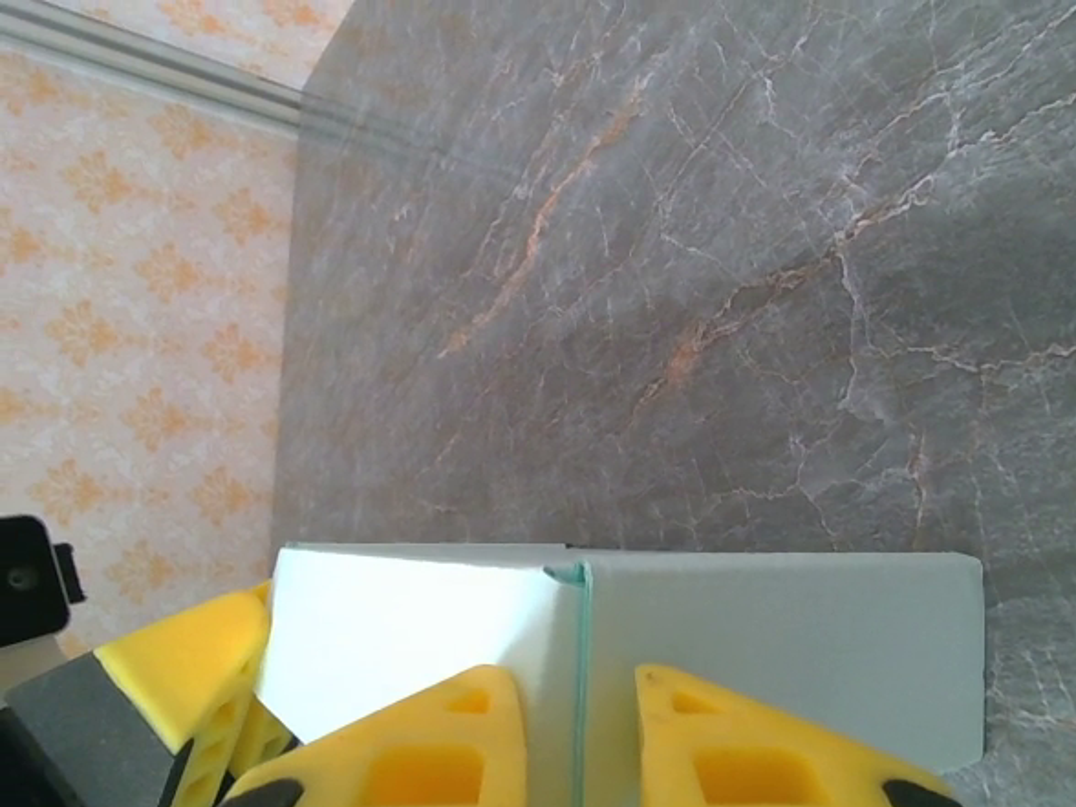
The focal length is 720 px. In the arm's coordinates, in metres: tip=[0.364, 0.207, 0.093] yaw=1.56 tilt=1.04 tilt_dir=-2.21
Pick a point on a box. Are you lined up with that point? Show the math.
Box: at (787, 624)
Spot straight below the gripper: (935, 628)
Offset right in the picture ≈ 0.006 m (measured parallel to the ground, though from here the point appears left of the landing spot)
Offset up in the picture ≈ 0.008 m
Picture right, in the arm's axes = (cos(yaw), sin(yaw)) = (cos(1.56), sin(1.56)) = (0.011, 1.000)
Picture up, in the arm's axes = (-sin(yaw), cos(yaw)) = (-1.000, 0.011)
Move = offset right × picture right + offset up × picture up = 0.006 × (0.011, 1.000) + 0.008 × (-1.000, 0.011) = (-0.008, 0.006) m
New position = tip + move = (0.364, 0.207) + (-0.008, 0.006) = (0.356, 0.213) m
Length of the move = √((-0.008)² + 0.006²) = 0.010 m
Lined up (within 0.02 m)? 0.010 < 0.02, so yes
